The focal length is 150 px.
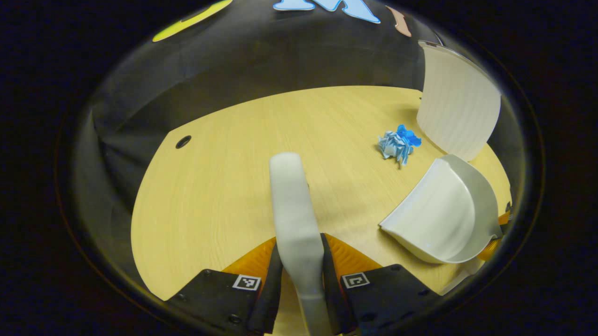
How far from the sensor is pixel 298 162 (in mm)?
157

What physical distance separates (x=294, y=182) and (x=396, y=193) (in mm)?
152

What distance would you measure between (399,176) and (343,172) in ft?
0.303

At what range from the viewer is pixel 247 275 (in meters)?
0.067

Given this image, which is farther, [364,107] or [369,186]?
[364,107]

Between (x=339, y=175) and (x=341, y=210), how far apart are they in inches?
2.38

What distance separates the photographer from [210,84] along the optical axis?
1.070 ft

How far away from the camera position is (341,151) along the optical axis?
0.243 metres

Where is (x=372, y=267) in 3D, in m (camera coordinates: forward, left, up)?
(0.069, -0.048, -0.074)

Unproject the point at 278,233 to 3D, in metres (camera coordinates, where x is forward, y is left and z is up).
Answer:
(0.110, 0.016, -0.061)

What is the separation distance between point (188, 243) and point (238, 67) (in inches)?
19.13

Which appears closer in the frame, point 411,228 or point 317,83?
point 411,228

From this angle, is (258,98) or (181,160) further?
(258,98)

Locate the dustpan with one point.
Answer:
(445, 212)

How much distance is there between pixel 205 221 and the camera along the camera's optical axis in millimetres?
182

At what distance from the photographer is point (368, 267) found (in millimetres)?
71

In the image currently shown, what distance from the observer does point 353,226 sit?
0.529ft

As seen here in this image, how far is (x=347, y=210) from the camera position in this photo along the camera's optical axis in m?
0.177
